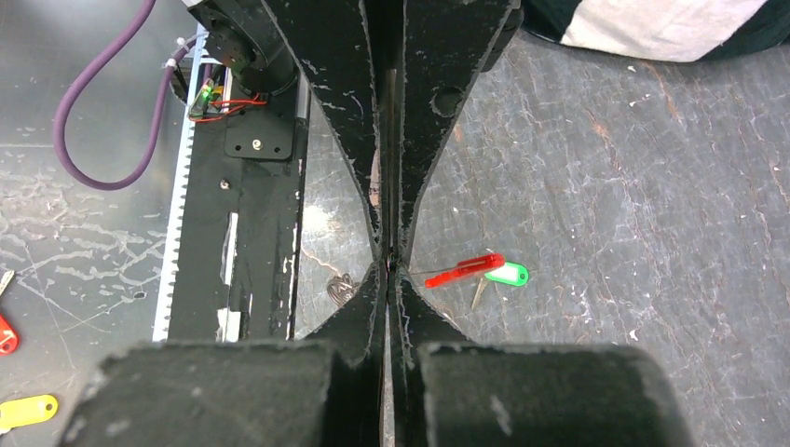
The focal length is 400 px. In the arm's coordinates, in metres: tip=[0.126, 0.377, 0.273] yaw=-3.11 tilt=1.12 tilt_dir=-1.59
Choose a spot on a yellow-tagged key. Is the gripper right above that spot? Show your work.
Yellow-tagged key: pixel (31, 410)
Going straight down, the gripper lands at: (366, 301)
Offset right in the picture ≈ -0.293 m
Offset up in the picture ≈ -0.095 m
Picture right, in the arm's axes = (cos(yaw), sin(yaw)) = (cos(-3.11), sin(-3.11)) = (-1.000, -0.032)
Picture up, in the arm's axes = (-sin(yaw), cos(yaw)) = (0.032, -1.000)
Move = offset right × picture right + offset up × picture up = -0.293 × (-1.000, -0.032) + (-0.095) × (0.032, -1.000) = (0.290, 0.104) m
Target = tip + move = (0.126, 0.377) + (0.290, 0.104) = (0.416, 0.481) m
Length of the move = √(0.290² + 0.104²) = 0.308 m
Lined up (within 0.02 m)? 0.308 ≥ 0.02, so no
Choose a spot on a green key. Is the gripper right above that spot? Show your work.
Green key: pixel (511, 274)
Going straight down, the gripper lands at: (366, 301)
Offset right in the picture ≈ 0.149 m
Offset up in the picture ≈ 0.028 m
Picture right, in the arm's axes = (cos(yaw), sin(yaw)) = (cos(-3.11), sin(-3.11)) = (-1.000, -0.032)
Picture up, in the arm's axes = (-sin(yaw), cos(yaw)) = (0.032, -1.000)
Move = offset right × picture right + offset up × picture up = 0.149 × (-1.000, -0.032) + 0.028 × (0.032, -1.000) = (-0.148, -0.033) m
Target = tip + move = (0.126, 0.377) + (-0.148, -0.033) = (-0.022, 0.344) m
Length of the move = √((-0.148)² + (-0.033)²) = 0.152 m
Lined up (within 0.02 m)? 0.152 ≥ 0.02, so no
